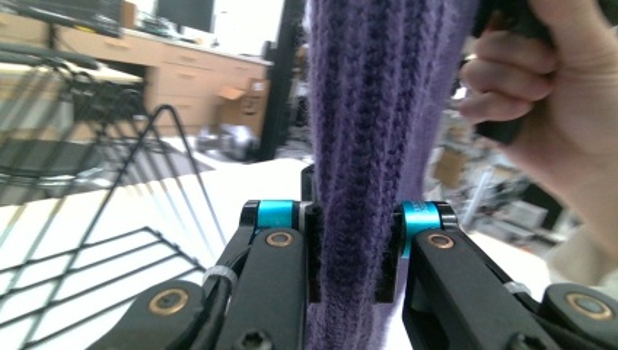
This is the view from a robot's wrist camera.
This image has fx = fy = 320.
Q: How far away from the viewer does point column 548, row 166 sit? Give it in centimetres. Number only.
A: 20.2
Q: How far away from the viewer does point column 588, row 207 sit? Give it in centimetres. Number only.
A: 19.7
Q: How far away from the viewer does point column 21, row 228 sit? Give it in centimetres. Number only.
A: 31.7
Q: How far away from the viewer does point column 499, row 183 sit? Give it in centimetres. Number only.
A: 288.1
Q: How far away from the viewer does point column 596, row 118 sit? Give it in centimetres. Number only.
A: 17.2
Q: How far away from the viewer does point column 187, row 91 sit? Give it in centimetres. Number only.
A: 289.3
